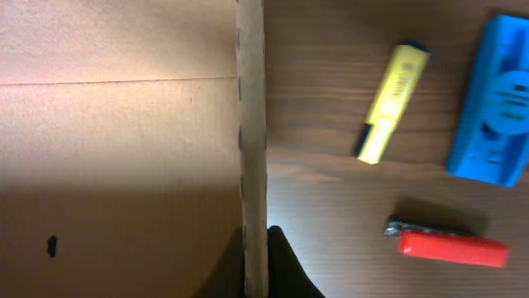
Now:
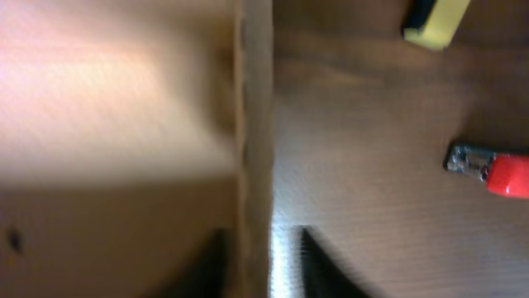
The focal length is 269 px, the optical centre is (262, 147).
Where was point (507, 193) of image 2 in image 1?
[407, 253]
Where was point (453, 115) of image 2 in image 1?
[388, 200]
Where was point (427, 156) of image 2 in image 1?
[373, 225]
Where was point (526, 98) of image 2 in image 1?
[436, 193]
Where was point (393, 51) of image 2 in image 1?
[348, 162]
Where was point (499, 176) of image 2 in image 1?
[403, 243]
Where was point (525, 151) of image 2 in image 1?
[440, 226]
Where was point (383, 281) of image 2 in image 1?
out of view
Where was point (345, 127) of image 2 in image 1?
[320, 203]
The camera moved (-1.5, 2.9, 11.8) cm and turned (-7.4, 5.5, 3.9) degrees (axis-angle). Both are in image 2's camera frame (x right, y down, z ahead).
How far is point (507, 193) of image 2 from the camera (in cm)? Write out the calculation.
Same point in image 1: (407, 253)
Lens distortion: small
Corrected for the turn = (407, 253) rotated by (7.4, -5.5, -3.9) degrees = (376, 203)
Parallax in x = 376 - 507 = -131 px
Pixels from centre = 376 - 262 = 114 px
Depth = (focal length * move right - pixels from centre * move ahead) / parallax = (269 * (-1.5) - 114 * 11.8) / (-131) = (-403.5 - 1345.2) / (-131) = -1748.7 / (-131) = 13.3 cm
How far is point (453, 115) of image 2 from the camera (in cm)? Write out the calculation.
Same point in image 1: (388, 200)
Lens distortion: small
Corrected for the turn = (388, 200) rotated by (7.4, -5.5, -3.9) degrees = (358, 156)
Parallax in x = 358 - 453 = -95 px
Pixels from centre = 358 - 262 = 96 px
Depth = (focal length * move right - pixels from centre * move ahead) / parallax = (269 * (-1.5) - 96 * 11.8) / (-95) = (-403.5 - 1132.8) / (-95) = -1536.3 / (-95) = 16.2 cm
